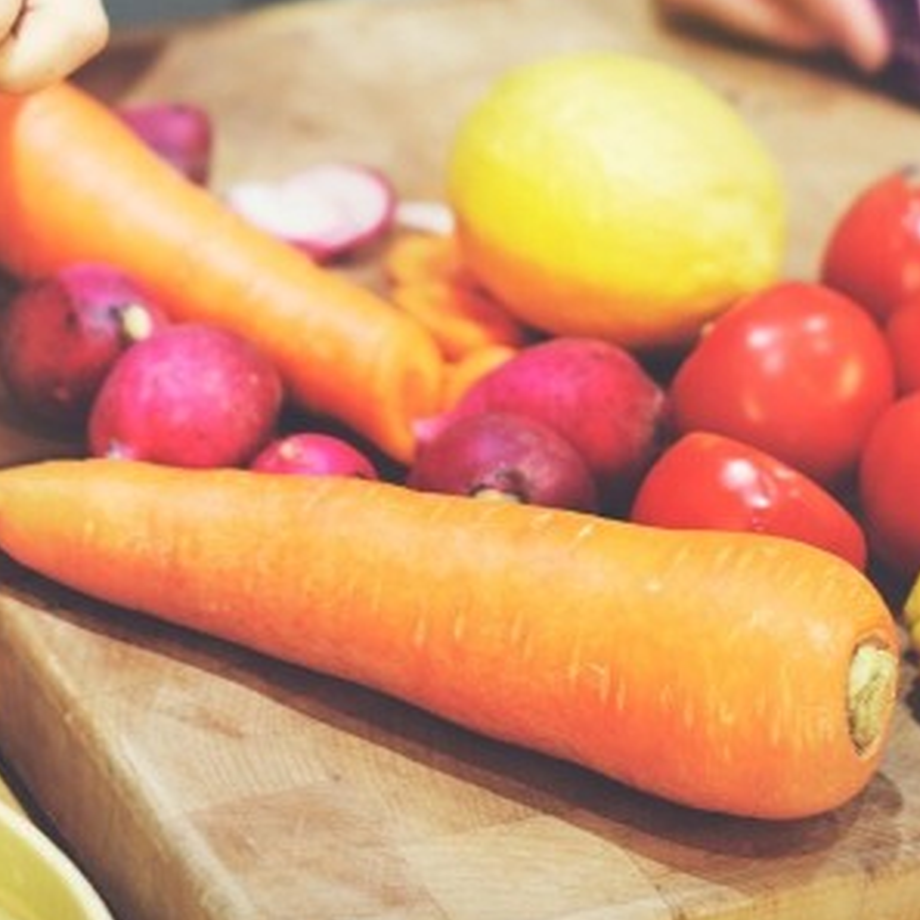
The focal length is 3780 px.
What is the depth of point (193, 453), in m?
0.838
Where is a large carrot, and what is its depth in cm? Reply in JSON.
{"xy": [497, 617], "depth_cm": 77.2}
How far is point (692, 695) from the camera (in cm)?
74.8
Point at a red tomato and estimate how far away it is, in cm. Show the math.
Location: (744, 497)
Edges: (652, 472), (859, 528)
Size in pixels = √((859 − 652)² + (528 − 472)²) = 214 px
Physical size ≈ 4.6 cm
Distance from the camera = focal length × physical size / size in pixels = 3780 × 4.6 / 214 = 81.3 cm
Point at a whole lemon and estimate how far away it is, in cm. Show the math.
Location: (614, 199)
Edges: (450, 150), (785, 246)
Size in pixels = √((785 − 450)² + (246 − 150)²) = 348 px
Physical size ≈ 8.2 cm
Distance from the camera = focal length × physical size / size in pixels = 3780 × 8.2 / 348 = 89.1 cm
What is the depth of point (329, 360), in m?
0.886
